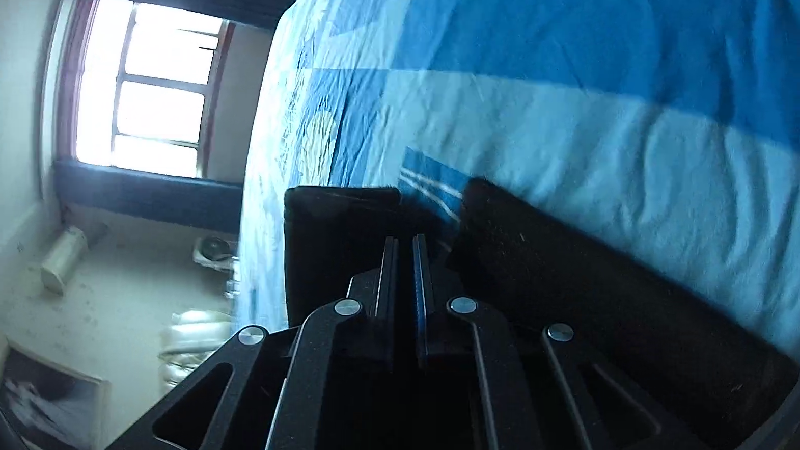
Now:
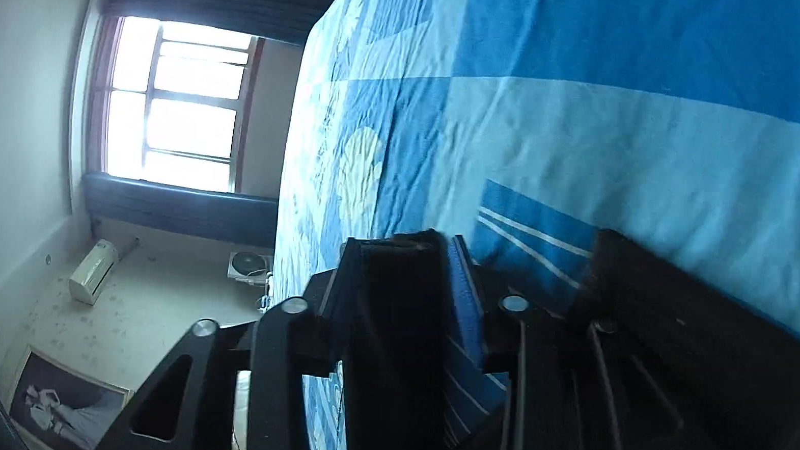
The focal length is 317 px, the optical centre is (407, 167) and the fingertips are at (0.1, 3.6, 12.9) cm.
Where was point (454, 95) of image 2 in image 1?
[390, 84]
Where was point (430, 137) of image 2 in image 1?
[371, 117]
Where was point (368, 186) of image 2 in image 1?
[324, 161]
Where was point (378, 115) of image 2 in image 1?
[334, 100]
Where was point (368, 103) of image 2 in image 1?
[327, 89]
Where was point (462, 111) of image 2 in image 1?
[393, 97]
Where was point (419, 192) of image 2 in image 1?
[361, 162]
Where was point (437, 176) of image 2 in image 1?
[373, 147]
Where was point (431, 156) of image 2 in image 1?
[370, 132]
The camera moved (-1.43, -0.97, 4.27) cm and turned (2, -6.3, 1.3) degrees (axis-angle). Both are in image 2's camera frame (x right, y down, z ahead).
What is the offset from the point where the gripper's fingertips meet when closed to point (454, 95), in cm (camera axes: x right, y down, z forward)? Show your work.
In image 1: (390, 84)
Lens distortion: small
Corrected for the turn = (390, 84) rotated by (-2, 6.3, -1.3) degrees = (423, 96)
Disparity in x = 423 - 454 = -31 px
Pixels from centre = 423 - 407 = 16 px
Depth = (focal length * move right - pixels from centre * move ahead) / disparity = (317 * (-1.43) - 16 * 4.27) / (-31) = (-453.31 - 68.32) / (-31) = -521.63 / (-31) = 16.8 cm
Right of the camera ~ 2.6 cm
Down from the camera ~ -4.0 cm
From the fingertips = (right, down, depth) - fingertips = (2.6, -4.0, 16.8) - (0.1, 3.6, 12.9) = (2.5, -7.6, 3.9) cm
If I closed now, would that point be between the fingertips? no
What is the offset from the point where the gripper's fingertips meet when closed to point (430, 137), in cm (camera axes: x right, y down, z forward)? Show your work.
In image 1: (371, 117)
Lens distortion: small
Corrected for the turn = (371, 117) rotated by (-2, 6.3, -1.3) degrees = (405, 129)
Disparity in x = 405 - 430 = -25 px
Pixels from centre = 405 - 407 = -2 px
Depth = (focal length * move right - pixels from centre * move ahead) / disparity = (317 * (-1.43) - (-2) * 4.27) / (-25) = (-453.31 - (-8.54)) / (-25) = -444.77 / (-25) = 17.8 cm
Right of the camera = (x - centre x) * depth / focal length = (430 - 407) * 17.8 / 317 = 1.3 cm
Down from the camera = (y - centre y) * depth / focal length = (137 - 167) * 17.8 / 317 = -1.7 cm
From the fingertips = (right, down, depth) - fingertips = (1.3, -1.7, 17.8) - (0.1, 3.6, 12.9) = (1.2, -5.3, 4.9) cm
If I closed now, would that point be between the fingertips? no
